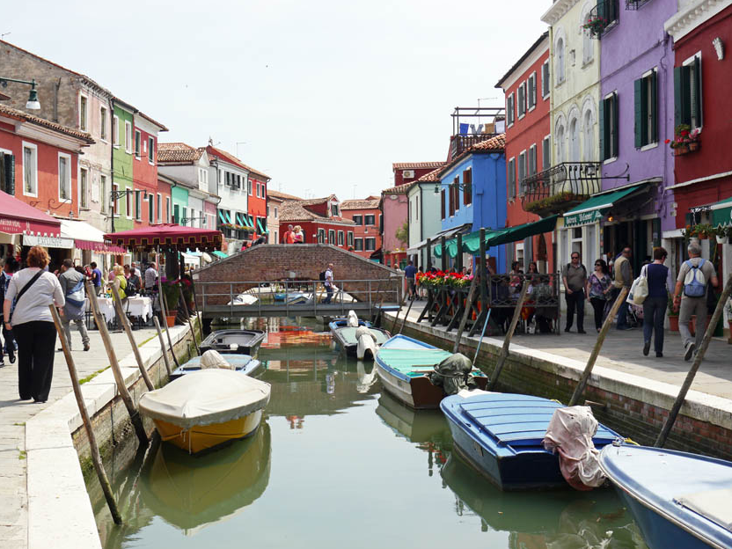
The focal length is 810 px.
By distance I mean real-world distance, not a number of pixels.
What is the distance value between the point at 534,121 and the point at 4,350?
16.7 metres

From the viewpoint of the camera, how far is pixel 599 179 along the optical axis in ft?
58.4

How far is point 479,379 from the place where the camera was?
11.2 metres

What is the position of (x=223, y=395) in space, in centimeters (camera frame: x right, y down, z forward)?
(-164, 139, 930)

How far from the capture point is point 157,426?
29.6ft

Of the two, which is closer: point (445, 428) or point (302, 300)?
point (445, 428)

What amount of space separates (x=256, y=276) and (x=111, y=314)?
415 inches

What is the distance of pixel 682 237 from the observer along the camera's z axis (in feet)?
46.4

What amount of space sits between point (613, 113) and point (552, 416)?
11867mm

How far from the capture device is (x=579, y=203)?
1879 centimetres

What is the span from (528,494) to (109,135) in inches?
1008

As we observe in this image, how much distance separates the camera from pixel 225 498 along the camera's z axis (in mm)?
8227

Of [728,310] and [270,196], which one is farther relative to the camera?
[270,196]

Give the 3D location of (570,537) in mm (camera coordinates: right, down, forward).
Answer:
(1705, 2189, 6744)

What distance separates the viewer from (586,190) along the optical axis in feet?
60.8

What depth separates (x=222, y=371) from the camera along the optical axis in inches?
396

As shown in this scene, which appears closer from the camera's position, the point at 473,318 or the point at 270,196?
the point at 473,318

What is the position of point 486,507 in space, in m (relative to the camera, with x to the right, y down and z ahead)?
(1.14, 2.18, 7.60)

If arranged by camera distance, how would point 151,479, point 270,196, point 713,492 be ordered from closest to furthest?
point 713,492, point 151,479, point 270,196

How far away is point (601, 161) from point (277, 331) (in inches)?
539

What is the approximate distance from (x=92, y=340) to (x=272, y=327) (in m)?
14.9

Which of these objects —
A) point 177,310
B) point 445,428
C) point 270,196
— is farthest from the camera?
point 270,196

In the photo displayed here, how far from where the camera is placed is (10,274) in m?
10.7
